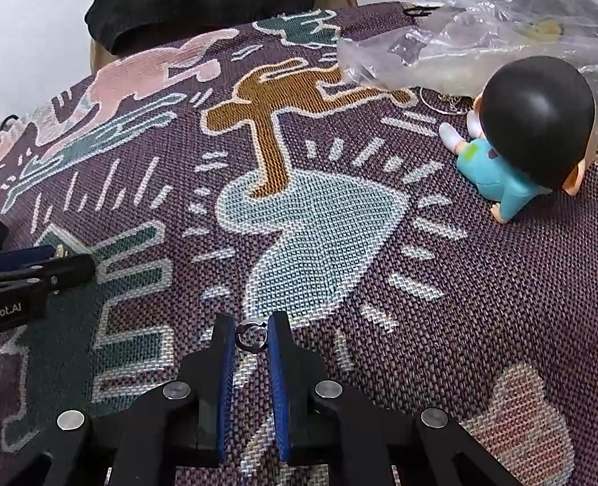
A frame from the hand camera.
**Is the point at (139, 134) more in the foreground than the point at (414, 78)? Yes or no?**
no

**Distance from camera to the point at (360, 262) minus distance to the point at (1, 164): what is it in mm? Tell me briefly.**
Close to -181 millimeters.

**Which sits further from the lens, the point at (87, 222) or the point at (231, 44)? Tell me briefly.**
Farther: the point at (231, 44)

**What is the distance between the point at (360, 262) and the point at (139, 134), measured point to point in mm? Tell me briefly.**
Best guess: 241 millimeters.

